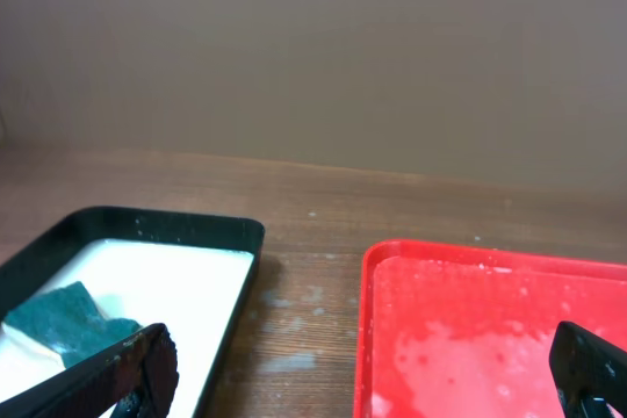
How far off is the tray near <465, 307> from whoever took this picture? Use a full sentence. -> The tray near <465, 307> has a depth from the camera of 35.6 centimetres.
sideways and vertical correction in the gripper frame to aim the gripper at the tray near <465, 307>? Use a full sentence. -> Aligning the claw with the tray near <465, 307> in the gripper's own frame takes 9.6 centimetres to the right and 16.6 centimetres down.
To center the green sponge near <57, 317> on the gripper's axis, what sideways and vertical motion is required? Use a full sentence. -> The in-plane displacement from the gripper axis to the green sponge near <57, 317> amounts to 21.2 centimetres to the left and 10.8 centimetres down.
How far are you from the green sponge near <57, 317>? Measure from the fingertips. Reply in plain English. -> Straight-line range from the fingertips to the green sponge near <57, 317>: 27.0 centimetres.
